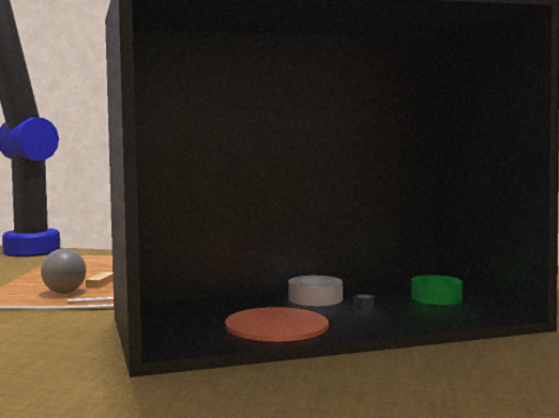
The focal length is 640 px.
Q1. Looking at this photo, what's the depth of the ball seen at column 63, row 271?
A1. The depth at the ball seen at column 63, row 271 is 71.7 cm.

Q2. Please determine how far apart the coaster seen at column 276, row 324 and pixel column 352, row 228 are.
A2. The direct distance between the coaster seen at column 276, row 324 and pixel column 352, row 228 works out to 19.3 cm.

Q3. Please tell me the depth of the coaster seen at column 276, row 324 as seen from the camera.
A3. The range from the camera to the coaster seen at column 276, row 324 is 57.2 cm.

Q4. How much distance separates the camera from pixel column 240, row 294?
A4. Measured from the camera, pixel column 240, row 294 is 69.1 cm away.

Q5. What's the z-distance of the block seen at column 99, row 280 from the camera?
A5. The block seen at column 99, row 280 lies at roughly 76.6 cm from the camera.

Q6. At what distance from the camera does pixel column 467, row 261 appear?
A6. Pixel column 467, row 261 has a depth from the camera of 70.5 cm.

